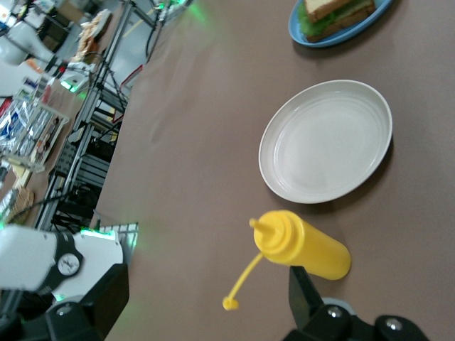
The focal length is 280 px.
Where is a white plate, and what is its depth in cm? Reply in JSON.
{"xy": [324, 142], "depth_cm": 41.3}
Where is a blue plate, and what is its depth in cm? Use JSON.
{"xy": [342, 35], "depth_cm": 45.0}
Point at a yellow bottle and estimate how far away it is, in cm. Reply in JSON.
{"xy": [286, 239], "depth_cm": 23.1}
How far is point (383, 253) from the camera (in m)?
0.312
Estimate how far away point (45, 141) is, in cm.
144.4
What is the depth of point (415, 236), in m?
0.299
